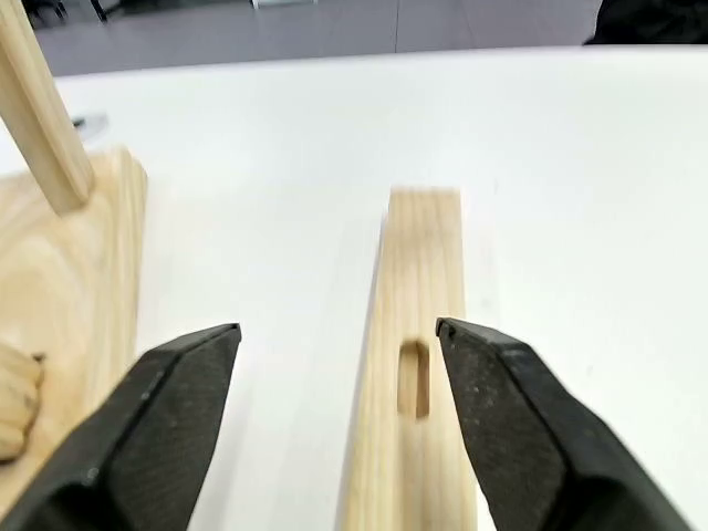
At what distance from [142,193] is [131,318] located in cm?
10.5

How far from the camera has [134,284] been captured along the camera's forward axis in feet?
0.606

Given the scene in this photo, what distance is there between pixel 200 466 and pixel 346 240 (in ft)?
0.451

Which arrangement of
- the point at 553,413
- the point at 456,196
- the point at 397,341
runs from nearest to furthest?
the point at 553,413
the point at 397,341
the point at 456,196

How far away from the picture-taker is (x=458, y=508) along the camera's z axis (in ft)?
0.339

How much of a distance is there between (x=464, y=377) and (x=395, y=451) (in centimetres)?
4.5

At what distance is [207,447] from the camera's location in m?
0.080

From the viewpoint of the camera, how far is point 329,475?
124 mm

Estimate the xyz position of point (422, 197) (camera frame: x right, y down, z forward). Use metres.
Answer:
(0.038, -0.050, 0.180)

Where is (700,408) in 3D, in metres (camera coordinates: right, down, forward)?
(0.131, 0.044, 0.123)

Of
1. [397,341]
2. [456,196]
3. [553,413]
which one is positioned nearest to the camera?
[553,413]

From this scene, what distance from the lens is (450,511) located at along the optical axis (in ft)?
0.338

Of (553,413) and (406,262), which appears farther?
(406,262)

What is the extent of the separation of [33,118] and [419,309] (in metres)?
0.215

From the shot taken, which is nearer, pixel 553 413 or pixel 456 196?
pixel 553 413

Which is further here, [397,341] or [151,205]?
[151,205]

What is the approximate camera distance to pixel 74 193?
0.197 metres

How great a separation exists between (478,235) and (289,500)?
0.152m

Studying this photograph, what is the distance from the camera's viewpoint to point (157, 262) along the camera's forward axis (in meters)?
0.198

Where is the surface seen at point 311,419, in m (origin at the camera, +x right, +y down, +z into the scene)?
(-0.016, 0.052, 0.135)

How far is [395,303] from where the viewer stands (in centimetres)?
14.6

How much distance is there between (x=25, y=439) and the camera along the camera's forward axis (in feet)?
0.433

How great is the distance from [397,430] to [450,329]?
46mm
